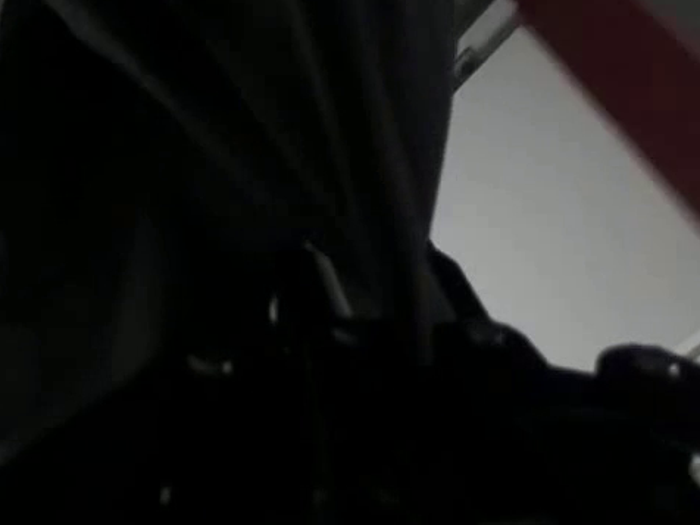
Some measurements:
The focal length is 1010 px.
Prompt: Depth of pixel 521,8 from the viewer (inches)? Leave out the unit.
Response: 81.0

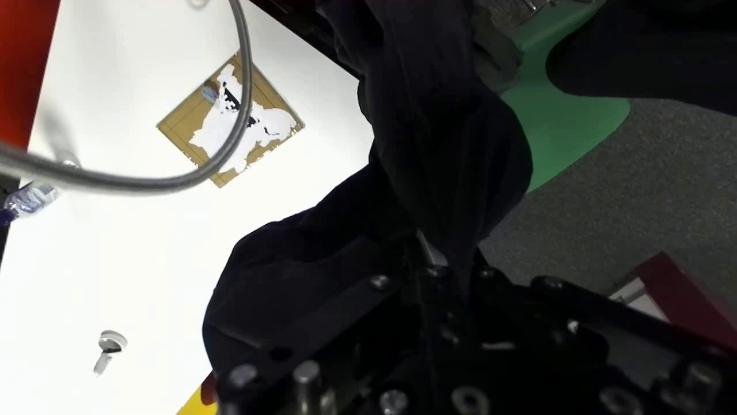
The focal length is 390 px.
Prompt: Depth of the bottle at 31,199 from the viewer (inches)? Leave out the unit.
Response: 36.1

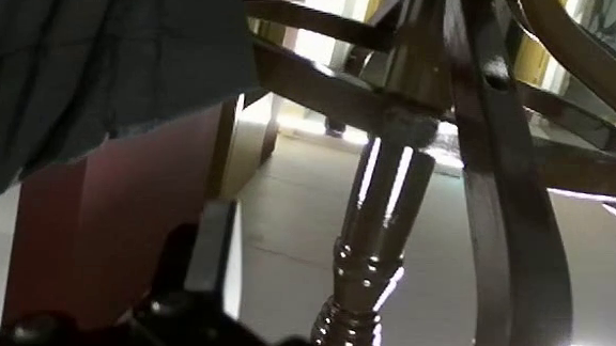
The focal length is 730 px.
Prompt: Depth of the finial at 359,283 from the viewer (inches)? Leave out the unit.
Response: 17.0

